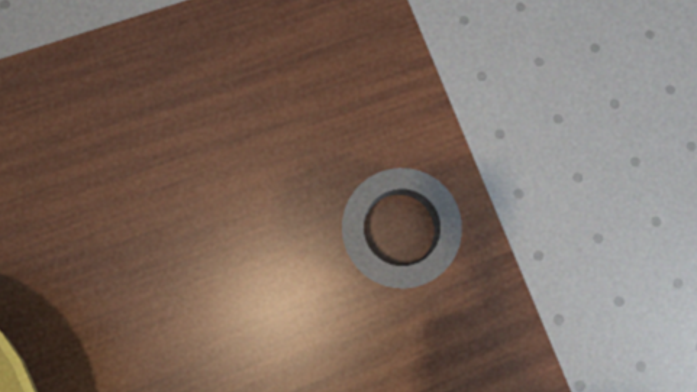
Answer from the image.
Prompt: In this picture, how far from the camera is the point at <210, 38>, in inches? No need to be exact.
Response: About 9 in.

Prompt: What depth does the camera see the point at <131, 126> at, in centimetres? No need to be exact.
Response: About 23 cm.

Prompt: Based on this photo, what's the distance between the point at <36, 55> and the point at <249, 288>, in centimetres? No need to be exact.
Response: About 14 cm.

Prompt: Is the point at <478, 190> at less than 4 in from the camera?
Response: No.

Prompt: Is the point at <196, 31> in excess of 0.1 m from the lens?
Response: Yes.

